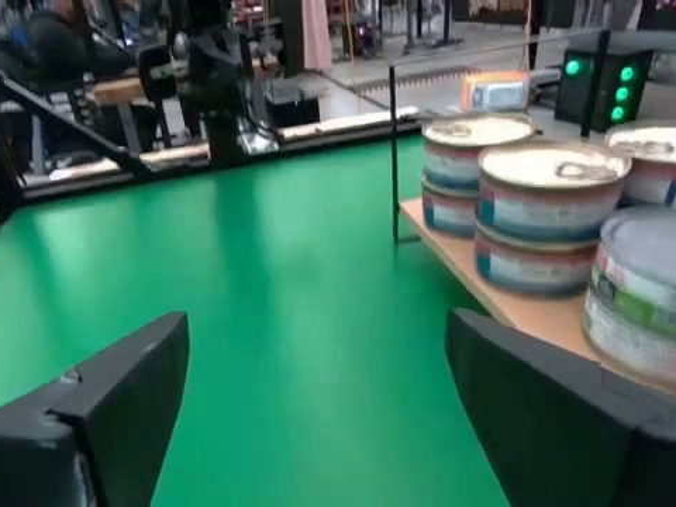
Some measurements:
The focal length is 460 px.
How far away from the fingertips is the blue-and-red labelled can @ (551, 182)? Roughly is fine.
24 cm.
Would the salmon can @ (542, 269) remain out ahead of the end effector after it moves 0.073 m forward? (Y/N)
Y.
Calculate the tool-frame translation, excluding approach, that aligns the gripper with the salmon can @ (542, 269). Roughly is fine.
Right 16 cm / down 6 cm.
